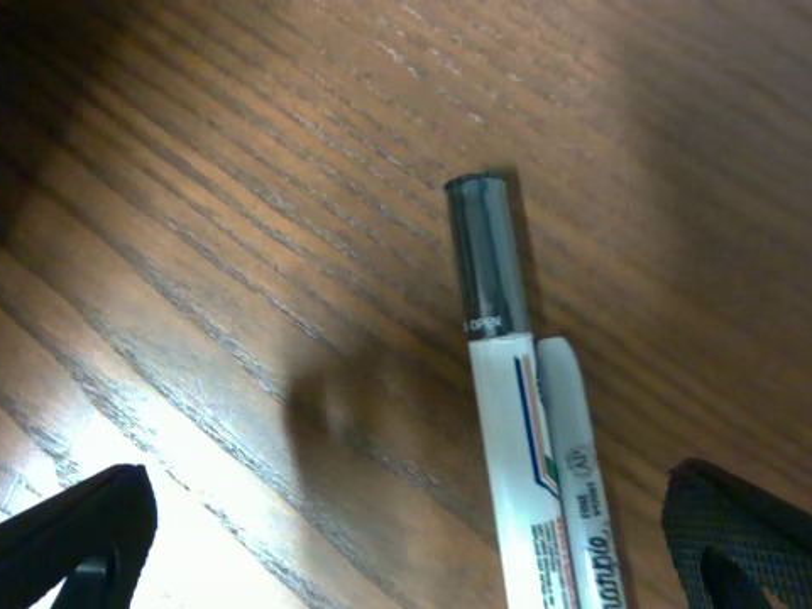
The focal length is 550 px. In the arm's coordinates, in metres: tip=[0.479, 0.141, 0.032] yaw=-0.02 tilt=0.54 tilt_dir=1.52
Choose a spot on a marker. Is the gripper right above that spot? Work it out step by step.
Marker: pixel (521, 467)
Spot straight below the gripper: (400, 460)
Error right in the image ≈ 0.027 m
Error up in the image ≈ 0.002 m
Image right, in the arm's axes = (cos(yaw), sin(yaw)) = (cos(-0.02), sin(-0.02)) = (1.000, -0.020)
Image up, in the arm's axes = (-sin(yaw), cos(yaw)) = (0.020, 1.000)
Move = error right * image right + error up * image up = 0.027 * (1.000, -0.020) + 0.002 * (0.020, 1.000) = (0.027, 0.001) m
Target = tip + move = (0.479, 0.141) + (0.027, 0.001) = (0.506, 0.142) m
Length of the move = sqrt(0.027^2 + 0.001^2) = 0.027 m
Lined up (within 0.02 m)? 0.027 >= 0.02, so no
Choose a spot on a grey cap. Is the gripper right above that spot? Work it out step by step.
Grey cap: pixel (484, 237)
Spot straight below the gripper: (400, 460)
Error right in the image ≈ 0.019 m
Error up in the image ≈ 0.053 m
Image right, in the arm's axes = (cos(yaw), sin(yaw)) = (cos(-0.02), sin(-0.02)) = (1.000, -0.020)
Image up, in the arm's axes = (-sin(yaw), cos(yaw)) = (0.020, 1.000)
Move = error right * image right + error up * image up = 0.019 * (1.000, -0.020) + 0.053 * (0.020, 1.000) = (0.020, 0.053) m
Target = tip + move = (0.479, 0.141) + (0.020, 0.053) = (0.499, 0.194) m
Length of the move = sqrt(0.020^2 + 0.053^2) = 0.057 m
Lined up (within 0.02 m)? 0.057 >= 0.02, so no
